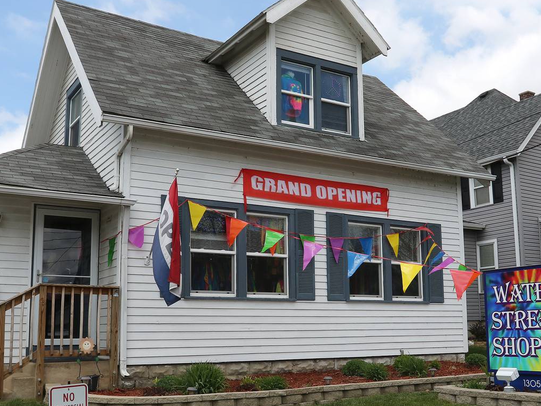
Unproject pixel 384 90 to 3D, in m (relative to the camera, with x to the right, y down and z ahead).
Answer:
(2.92, -2.87, 16.85)

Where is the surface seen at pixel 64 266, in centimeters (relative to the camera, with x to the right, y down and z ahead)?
(-346, 106, 1090)

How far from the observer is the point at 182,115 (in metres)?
10.7

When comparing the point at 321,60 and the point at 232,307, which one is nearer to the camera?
the point at 232,307

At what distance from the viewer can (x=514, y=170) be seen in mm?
20972

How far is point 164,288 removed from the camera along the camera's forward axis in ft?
28.8

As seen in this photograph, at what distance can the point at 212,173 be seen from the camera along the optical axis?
10.8 meters

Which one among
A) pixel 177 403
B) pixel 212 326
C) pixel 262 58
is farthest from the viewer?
pixel 262 58

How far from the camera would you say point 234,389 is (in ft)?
29.6

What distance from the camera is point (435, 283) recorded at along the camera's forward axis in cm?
1305

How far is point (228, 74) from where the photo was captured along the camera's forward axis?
13.5 m

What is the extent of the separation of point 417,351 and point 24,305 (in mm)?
7216

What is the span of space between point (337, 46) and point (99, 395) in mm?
8077

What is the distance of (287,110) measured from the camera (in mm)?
12324

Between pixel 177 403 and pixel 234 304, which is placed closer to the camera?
pixel 177 403

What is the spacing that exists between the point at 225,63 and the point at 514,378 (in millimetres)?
8370

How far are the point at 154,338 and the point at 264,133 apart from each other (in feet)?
12.9

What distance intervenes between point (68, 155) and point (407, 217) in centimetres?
655

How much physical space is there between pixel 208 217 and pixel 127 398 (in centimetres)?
363

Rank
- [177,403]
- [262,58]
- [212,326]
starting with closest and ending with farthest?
[177,403], [212,326], [262,58]

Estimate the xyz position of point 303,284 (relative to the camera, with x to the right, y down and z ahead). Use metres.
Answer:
(0.57, 1.42, 11.38)

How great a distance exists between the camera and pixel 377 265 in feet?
41.5

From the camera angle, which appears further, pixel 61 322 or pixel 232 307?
pixel 232 307
